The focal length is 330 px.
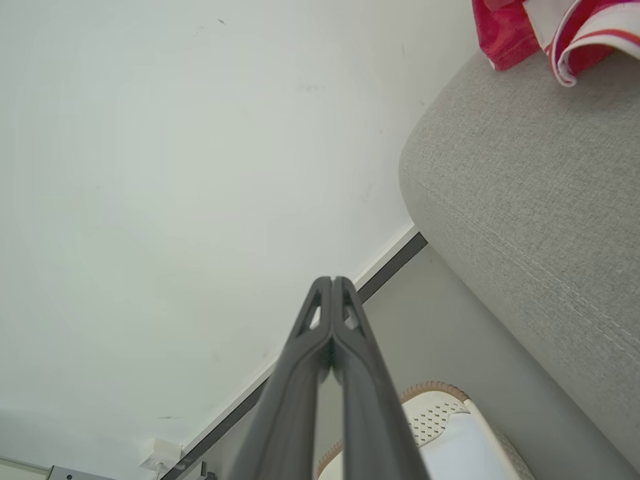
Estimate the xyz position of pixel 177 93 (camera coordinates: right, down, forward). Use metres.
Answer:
(-0.240, -0.247, 0.574)

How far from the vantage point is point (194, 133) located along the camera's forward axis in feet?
1.983

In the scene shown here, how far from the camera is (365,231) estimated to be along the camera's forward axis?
0.743 metres

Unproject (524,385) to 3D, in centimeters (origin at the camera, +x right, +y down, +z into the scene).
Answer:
(30.4, 21.5, 44.6)

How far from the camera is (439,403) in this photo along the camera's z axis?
41.3 centimetres

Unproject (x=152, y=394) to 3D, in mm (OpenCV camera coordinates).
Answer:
(-459, 422, 871)

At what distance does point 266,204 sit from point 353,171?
19.1cm

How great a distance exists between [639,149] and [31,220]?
0.858 metres

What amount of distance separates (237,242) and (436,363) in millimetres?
471

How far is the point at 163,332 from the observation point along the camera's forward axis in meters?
0.785

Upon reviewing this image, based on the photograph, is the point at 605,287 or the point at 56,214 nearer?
the point at 605,287

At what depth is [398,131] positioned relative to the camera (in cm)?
65.3

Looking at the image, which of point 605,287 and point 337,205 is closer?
point 605,287

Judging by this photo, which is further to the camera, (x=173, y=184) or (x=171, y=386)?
(x=171, y=386)

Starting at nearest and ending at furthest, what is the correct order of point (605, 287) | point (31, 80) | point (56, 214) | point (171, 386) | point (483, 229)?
point (605, 287)
point (483, 229)
point (31, 80)
point (56, 214)
point (171, 386)

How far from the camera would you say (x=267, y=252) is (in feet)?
2.393

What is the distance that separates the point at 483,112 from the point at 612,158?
13.9 cm

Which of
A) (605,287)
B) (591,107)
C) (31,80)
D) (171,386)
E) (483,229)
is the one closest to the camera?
(605,287)

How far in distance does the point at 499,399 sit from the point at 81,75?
0.833 metres

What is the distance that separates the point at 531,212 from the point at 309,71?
1.603ft

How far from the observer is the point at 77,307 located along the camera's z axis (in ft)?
2.371

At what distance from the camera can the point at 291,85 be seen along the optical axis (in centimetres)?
59.1

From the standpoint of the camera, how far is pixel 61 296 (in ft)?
2.320
